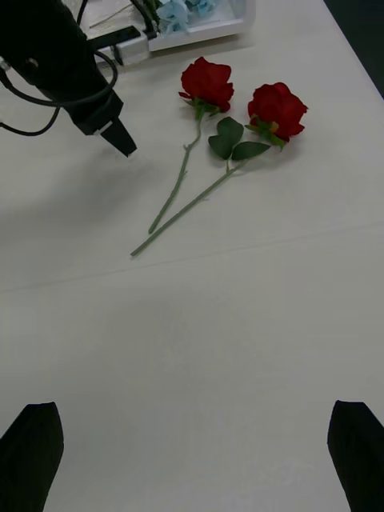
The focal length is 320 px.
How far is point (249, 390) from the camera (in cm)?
35.4
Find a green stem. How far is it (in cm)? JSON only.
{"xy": [230, 173], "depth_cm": 48.3}
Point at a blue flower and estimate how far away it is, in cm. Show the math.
Location: (171, 17)
Endpoints: (159, 17), (188, 17)
Span in pixels = 188 - 159 = 29 px
True span: about 5.2 cm
Depth = focal length * true span / span in pixels = 320 * 5.2 / 29 = 57.4 cm
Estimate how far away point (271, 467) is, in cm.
32.1
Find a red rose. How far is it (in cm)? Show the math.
Location: (208, 82)
Endpoints: (183, 74), (233, 91)
Span in pixels = sqrt((233 - 183)^2 + (91 - 74)^2) = 53 px
True span: about 8.7 cm
Depth = focal length * true span / span in pixels = 320 * 8.7 / 53 = 52.5 cm
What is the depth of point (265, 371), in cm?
36.0
